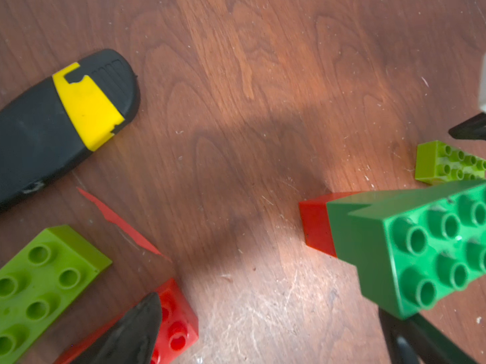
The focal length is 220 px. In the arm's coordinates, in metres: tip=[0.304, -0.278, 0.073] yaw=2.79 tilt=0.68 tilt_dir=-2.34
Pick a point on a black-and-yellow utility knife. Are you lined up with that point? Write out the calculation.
Black-and-yellow utility knife: at (37, 132)
Going straight down, the gripper lands at: (245, 262)
Error right in the image ~ -0.110 m
Error up in the image ~ 0.070 m
Image right, in the arm's axes = (cos(yaw), sin(yaw)) = (cos(2.79), sin(2.79)) = (-0.939, 0.344)
Image up, in the arm's axes = (-sin(yaw), cos(yaw)) = (-0.344, -0.939)
Move = error right * image right + error up * image up = -0.110 * (-0.939, 0.344) + 0.070 * (-0.344, -0.939) = (0.079, -0.104) m
Goal = tip + move = (0.304, -0.278) + (0.079, -0.104) = (0.383, -0.382) m
Length of the move = sqrt(0.079**2 + (-0.104)**2) = 0.131 m
Lined up (within 0.02 m)? 0.131 >= 0.02, so no
